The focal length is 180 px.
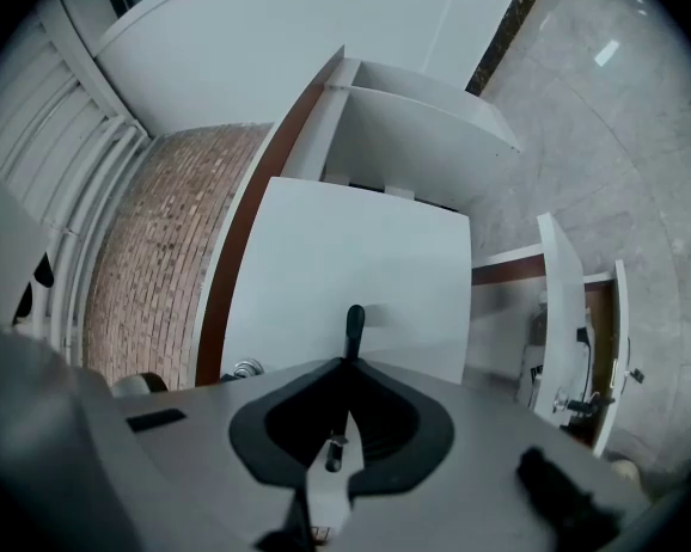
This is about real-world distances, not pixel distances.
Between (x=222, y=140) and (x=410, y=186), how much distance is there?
4.461 ft

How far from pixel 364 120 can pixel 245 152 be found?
2.993 feet

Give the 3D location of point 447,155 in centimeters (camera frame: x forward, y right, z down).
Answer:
(55.4, 38.9, -45.7)

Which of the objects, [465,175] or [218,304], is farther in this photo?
[465,175]

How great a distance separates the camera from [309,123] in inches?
14.03

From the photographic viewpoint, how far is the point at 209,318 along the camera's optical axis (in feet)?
0.64

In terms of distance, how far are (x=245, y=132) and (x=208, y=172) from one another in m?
0.42

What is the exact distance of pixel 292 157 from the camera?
329 millimetres

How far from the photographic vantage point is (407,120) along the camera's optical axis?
0.46m

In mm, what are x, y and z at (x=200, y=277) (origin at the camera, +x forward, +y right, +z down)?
(776, -741, 12)

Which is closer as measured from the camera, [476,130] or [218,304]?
[218,304]

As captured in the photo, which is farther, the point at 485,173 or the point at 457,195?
the point at 457,195

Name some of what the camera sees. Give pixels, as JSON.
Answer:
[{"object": "thin dark handle", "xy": [354, 324]}]

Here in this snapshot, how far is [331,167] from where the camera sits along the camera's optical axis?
74.4 centimetres

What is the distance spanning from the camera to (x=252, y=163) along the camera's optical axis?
0.23 m

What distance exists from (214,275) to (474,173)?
905 millimetres

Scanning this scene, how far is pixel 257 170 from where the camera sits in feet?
0.78

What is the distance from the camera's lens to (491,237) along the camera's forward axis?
606 mm
